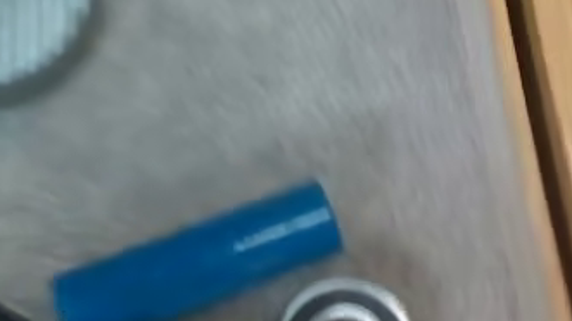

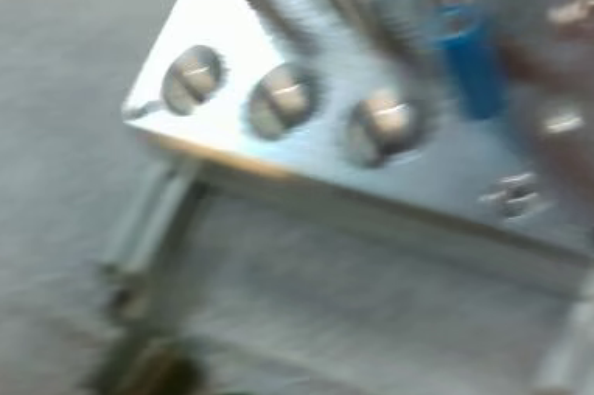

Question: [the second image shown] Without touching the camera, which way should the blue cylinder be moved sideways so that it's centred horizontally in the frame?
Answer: left

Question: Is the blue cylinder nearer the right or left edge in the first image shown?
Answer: left

